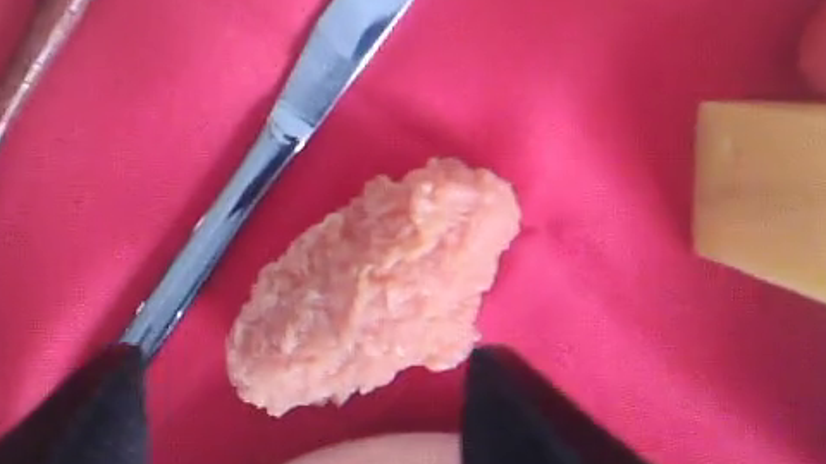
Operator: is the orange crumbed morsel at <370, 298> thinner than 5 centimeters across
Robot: yep
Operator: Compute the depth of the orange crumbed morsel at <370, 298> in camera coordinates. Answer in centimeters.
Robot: about 17.5 centimeters
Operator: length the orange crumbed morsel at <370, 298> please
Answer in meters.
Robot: about 0.065 meters
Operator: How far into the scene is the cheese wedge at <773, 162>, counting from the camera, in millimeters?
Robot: about 158 millimeters
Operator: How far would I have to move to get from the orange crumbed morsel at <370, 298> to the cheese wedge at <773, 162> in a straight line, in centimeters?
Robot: about 8.0 centimeters
